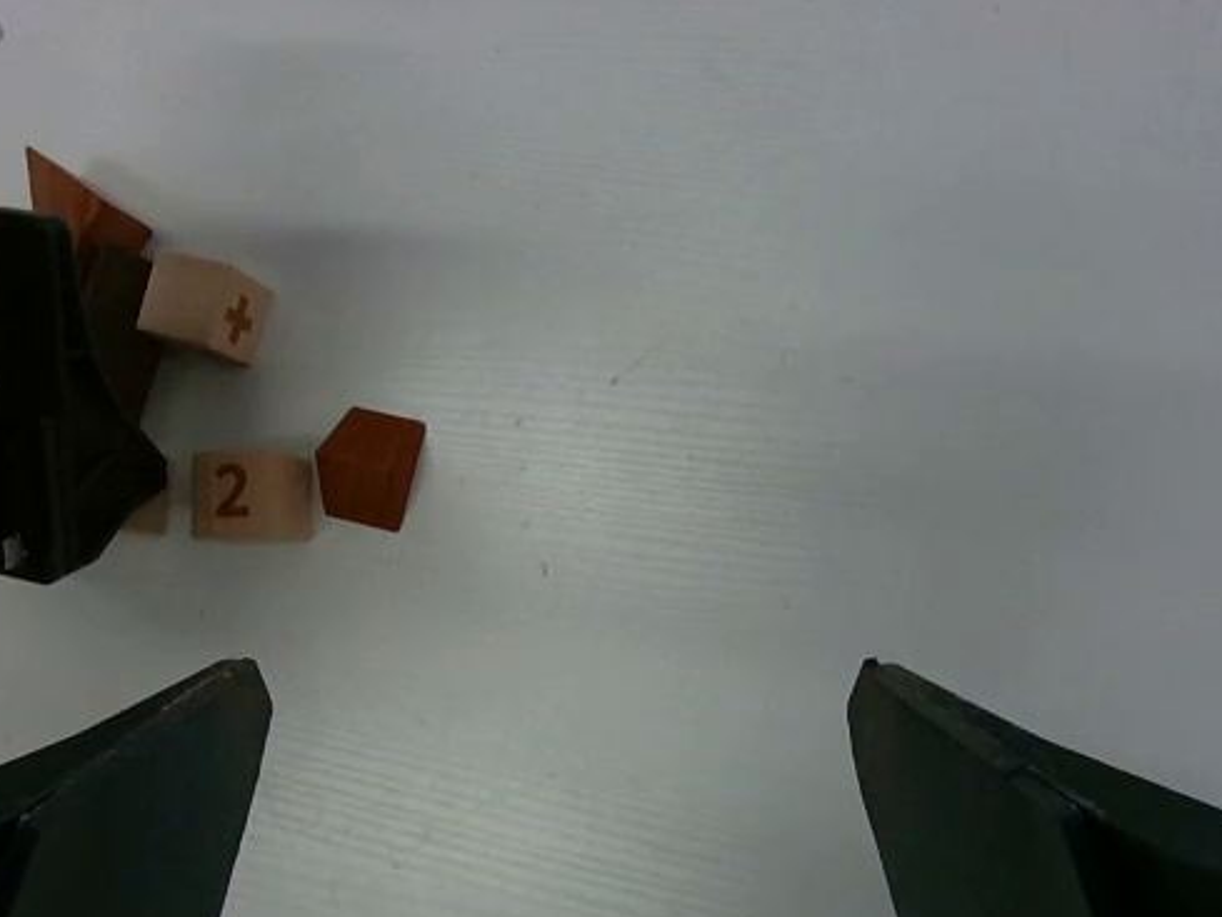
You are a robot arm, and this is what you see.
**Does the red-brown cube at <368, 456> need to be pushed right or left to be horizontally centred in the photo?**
right

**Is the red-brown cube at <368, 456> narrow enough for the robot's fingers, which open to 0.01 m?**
no

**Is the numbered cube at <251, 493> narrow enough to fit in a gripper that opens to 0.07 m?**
yes

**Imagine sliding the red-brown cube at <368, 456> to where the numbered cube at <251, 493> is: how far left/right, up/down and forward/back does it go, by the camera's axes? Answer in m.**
left 0.038 m, down 0.013 m, back 0.004 m

